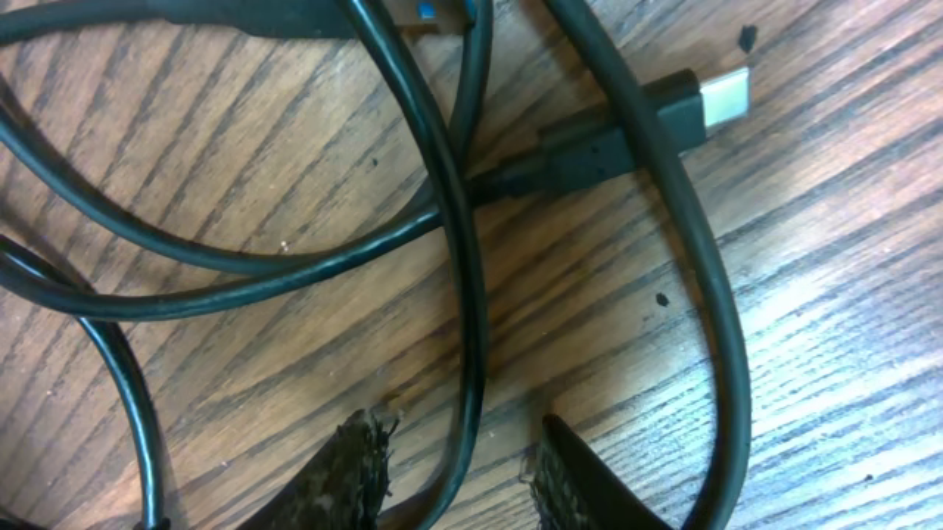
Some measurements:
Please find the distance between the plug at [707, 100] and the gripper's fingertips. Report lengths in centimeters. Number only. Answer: 7.3
